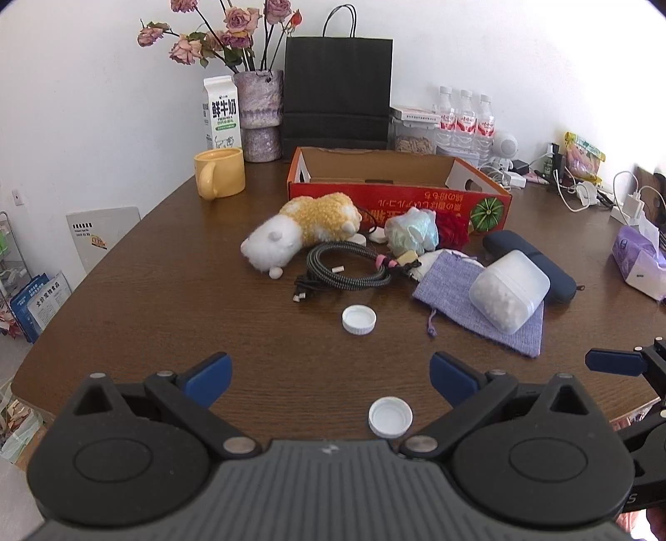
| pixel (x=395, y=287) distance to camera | 0.324 meters |
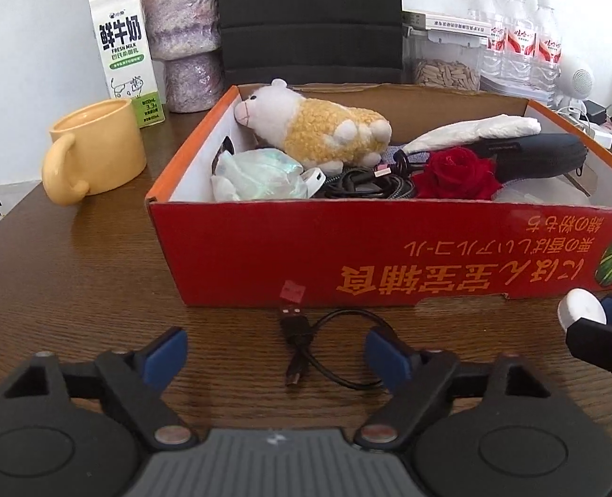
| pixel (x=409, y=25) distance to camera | 0.401 meters |
